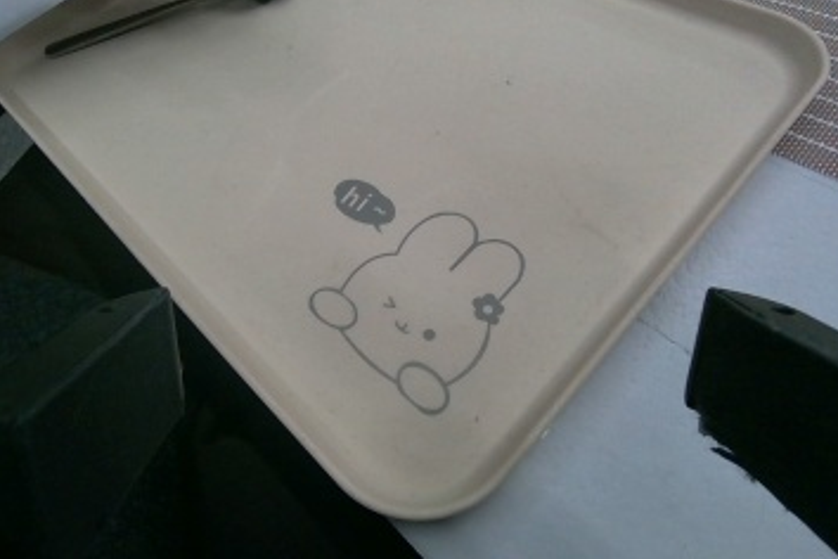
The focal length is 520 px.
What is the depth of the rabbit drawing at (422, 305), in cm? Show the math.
Actual size ≈ 6.7 cm
Endpoints: (368, 364), (482, 240)
Size in the image = √((482 - 368)² + (364 - 240)²) = 168 px
Depth = focal length · actual size / size in the image = 520 · 6.7 / 168 = 20.7 cm
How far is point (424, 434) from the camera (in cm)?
17.2
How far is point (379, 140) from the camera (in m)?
0.241
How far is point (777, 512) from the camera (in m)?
0.148
